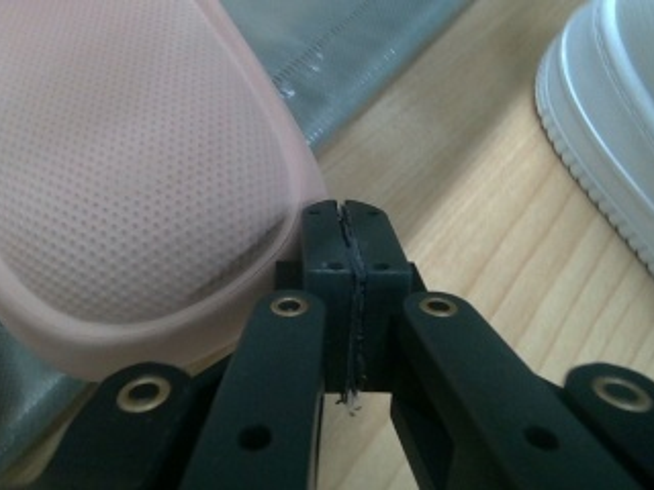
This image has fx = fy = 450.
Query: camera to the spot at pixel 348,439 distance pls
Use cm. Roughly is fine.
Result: Close to 12 cm.
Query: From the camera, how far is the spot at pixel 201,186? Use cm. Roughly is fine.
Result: That's 9 cm.
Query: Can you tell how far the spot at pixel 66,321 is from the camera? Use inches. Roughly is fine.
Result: Roughly 3 in from the viewpoint.
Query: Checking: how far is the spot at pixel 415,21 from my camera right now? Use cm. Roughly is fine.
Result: Looks like 17 cm.
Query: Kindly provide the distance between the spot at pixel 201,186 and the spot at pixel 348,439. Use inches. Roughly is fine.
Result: Straight line: 3 in.
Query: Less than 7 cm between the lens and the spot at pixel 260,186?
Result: no
